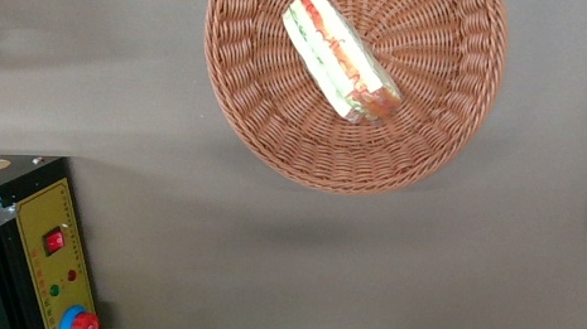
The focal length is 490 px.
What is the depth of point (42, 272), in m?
0.544
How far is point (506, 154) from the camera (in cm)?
56.5
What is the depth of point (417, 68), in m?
0.521
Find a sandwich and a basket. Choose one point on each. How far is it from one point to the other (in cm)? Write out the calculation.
Sandwich: pixel (338, 53), depth ≈ 43.6 cm
Basket: pixel (263, 116), depth ≈ 53.1 cm
Difference in the image plane ≈ 9.2 cm
Depth difference = 53.1 - 43.6 = 9.5 cm
Total distance = sqrt(difference in the image plane^2 + depth difference^2) = sqrt(9.2^2 + 9.5^2) = 13.2 cm
